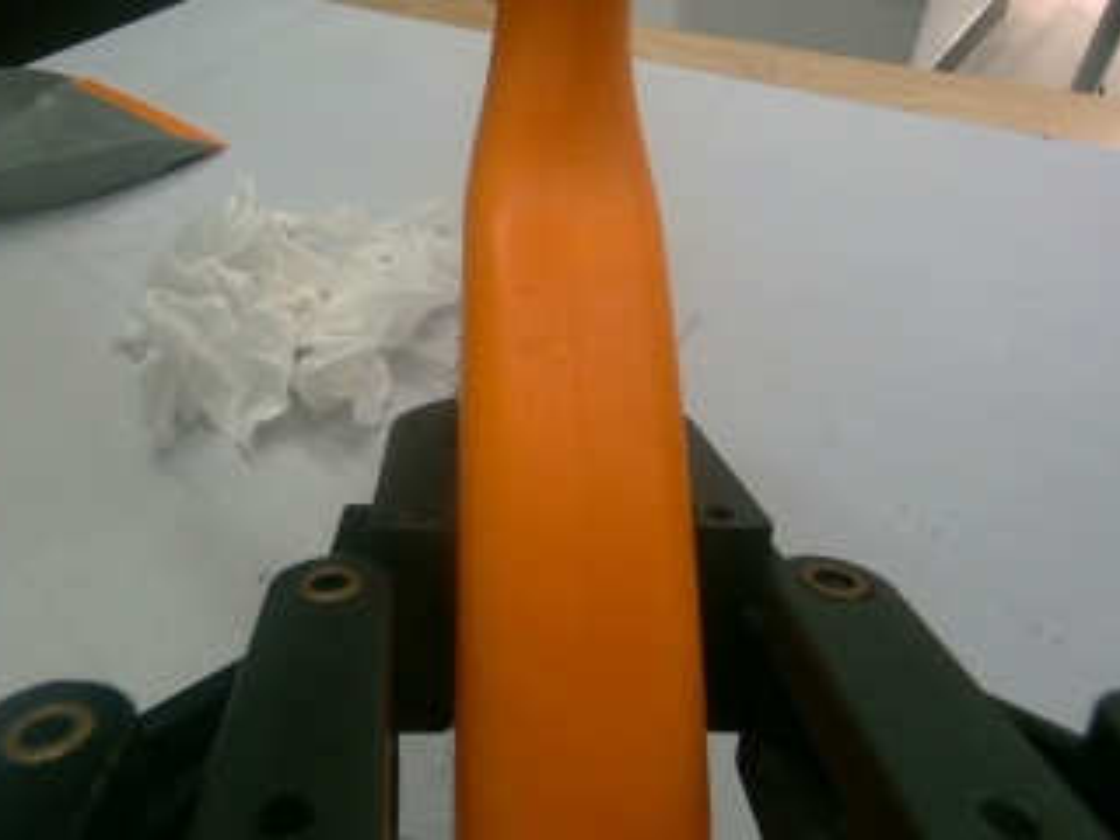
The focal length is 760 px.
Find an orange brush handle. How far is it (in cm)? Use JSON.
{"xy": [579, 715], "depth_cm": 6.5}
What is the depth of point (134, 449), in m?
0.252
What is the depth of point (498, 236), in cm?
8.1
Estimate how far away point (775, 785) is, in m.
0.070
